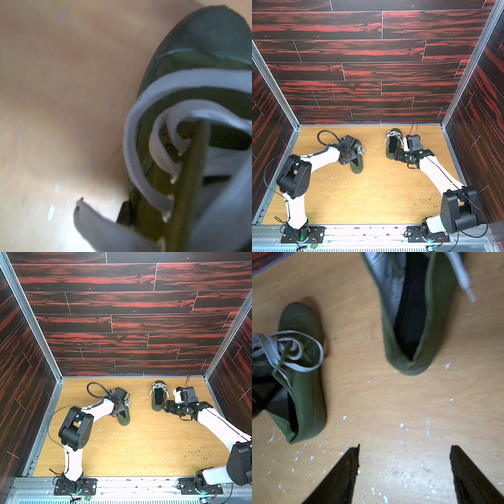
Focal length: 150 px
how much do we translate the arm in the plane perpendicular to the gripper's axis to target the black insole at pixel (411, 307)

Right: 0.7 inches, then up: 2.6 inches

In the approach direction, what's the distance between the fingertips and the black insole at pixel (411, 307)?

6.8 inches

